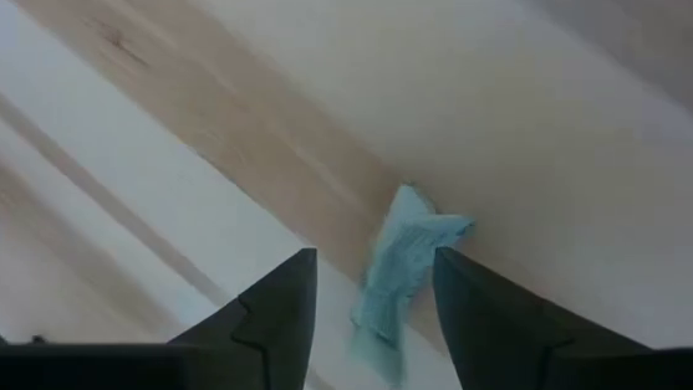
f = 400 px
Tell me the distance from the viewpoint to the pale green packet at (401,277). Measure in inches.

4.5

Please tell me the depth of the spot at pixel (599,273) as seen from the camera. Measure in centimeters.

10.9

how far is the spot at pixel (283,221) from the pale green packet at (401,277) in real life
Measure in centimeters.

4.2

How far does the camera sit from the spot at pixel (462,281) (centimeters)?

8.7

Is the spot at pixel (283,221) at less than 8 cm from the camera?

nope

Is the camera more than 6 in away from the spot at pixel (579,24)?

nope

